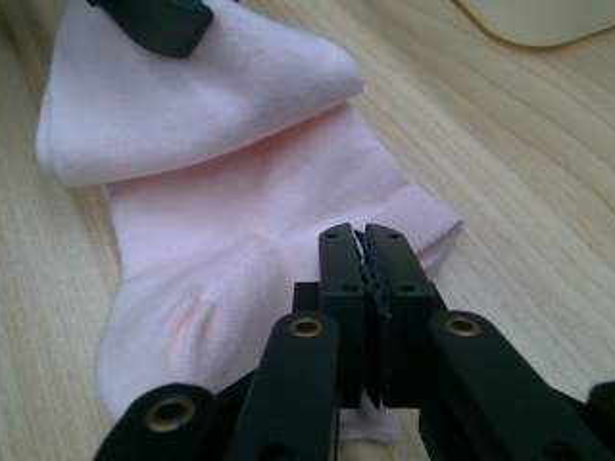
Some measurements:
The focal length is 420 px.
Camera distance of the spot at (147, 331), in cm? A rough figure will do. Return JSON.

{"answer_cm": 9}

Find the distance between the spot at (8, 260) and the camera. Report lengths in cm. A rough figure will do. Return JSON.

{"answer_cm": 13}

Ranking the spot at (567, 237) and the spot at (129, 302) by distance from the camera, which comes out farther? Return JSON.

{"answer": "spot at (567, 237)"}

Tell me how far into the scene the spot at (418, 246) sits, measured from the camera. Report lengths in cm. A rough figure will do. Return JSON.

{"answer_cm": 11}

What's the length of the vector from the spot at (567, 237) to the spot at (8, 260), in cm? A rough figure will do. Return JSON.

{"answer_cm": 17}

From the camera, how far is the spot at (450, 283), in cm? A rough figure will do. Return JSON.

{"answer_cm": 12}

